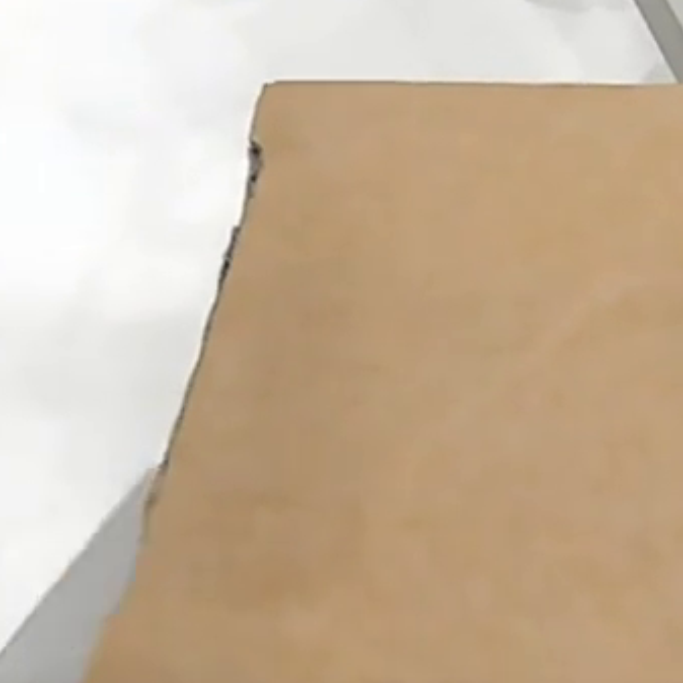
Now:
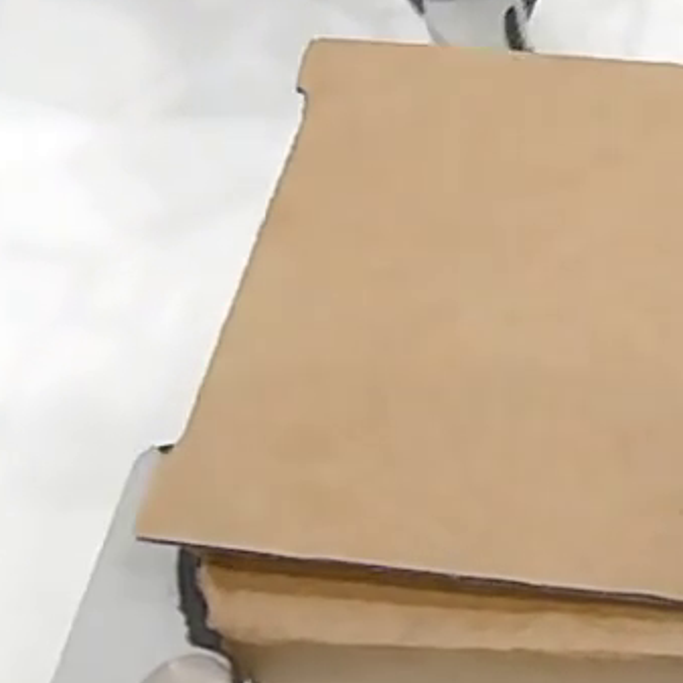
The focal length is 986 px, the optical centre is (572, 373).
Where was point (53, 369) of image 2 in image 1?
[139, 262]
